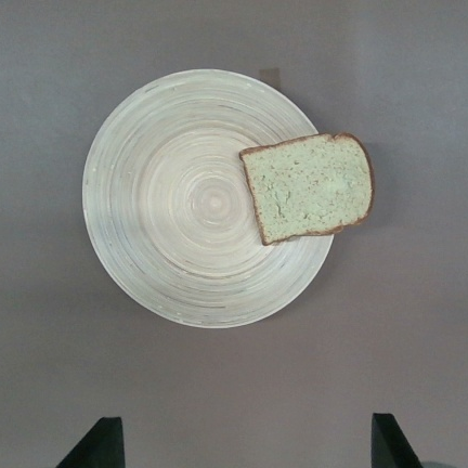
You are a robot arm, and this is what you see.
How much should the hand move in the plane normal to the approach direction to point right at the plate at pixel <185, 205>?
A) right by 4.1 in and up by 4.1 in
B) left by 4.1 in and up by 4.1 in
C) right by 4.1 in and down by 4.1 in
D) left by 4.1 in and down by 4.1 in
B) left by 4.1 in and up by 4.1 in
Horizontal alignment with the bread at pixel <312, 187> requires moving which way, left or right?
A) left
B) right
B) right
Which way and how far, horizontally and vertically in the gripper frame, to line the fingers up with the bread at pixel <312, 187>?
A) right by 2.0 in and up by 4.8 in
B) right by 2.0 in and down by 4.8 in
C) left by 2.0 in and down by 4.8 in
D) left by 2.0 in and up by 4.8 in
A) right by 2.0 in and up by 4.8 in
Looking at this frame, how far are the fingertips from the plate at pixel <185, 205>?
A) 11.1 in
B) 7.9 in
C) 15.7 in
C) 15.7 in
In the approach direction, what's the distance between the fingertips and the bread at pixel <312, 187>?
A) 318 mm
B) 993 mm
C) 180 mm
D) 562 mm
A) 318 mm
